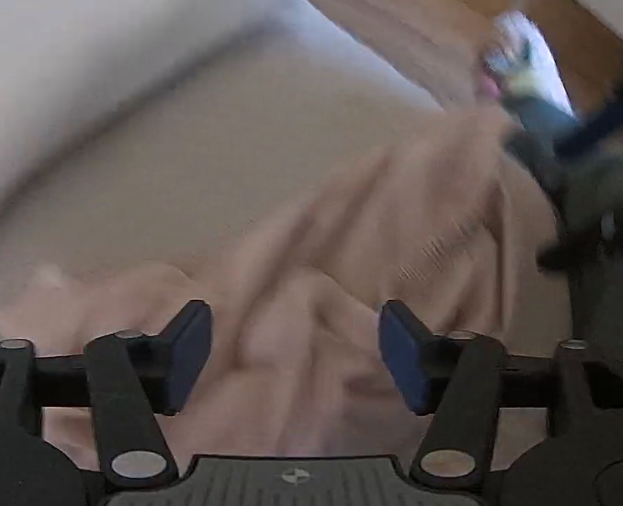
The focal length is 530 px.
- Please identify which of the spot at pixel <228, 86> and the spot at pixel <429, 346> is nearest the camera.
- The spot at pixel <429, 346>.
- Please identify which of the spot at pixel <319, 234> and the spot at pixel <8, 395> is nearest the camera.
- The spot at pixel <8, 395>.
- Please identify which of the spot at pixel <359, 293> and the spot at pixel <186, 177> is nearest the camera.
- The spot at pixel <359, 293>.
